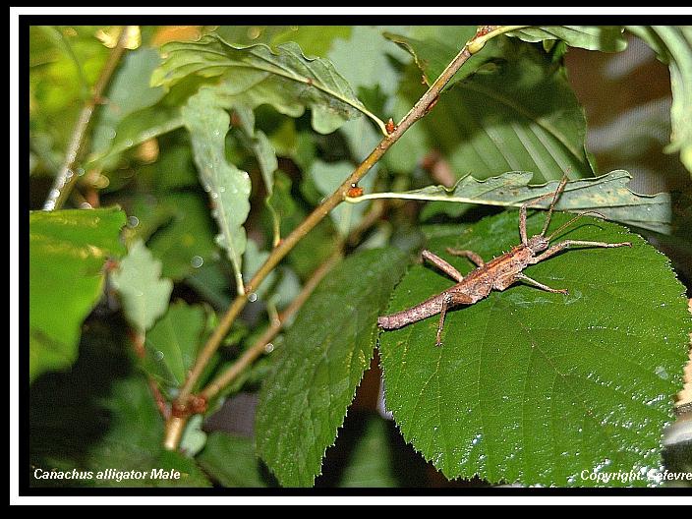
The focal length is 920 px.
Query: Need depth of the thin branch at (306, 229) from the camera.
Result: The camera is 0.320 meters from the thin branch at (306, 229).
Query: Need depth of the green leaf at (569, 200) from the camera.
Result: The camera is 0.305 meters from the green leaf at (569, 200).
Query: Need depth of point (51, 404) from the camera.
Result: The camera is 0.357 meters from point (51, 404).
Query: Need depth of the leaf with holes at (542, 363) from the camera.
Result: The camera is 0.271 meters from the leaf with holes at (542, 363).
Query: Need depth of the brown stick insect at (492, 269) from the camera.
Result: The camera is 0.313 meters from the brown stick insect at (492, 269).
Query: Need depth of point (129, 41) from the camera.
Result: The camera is 0.407 meters from point (129, 41).
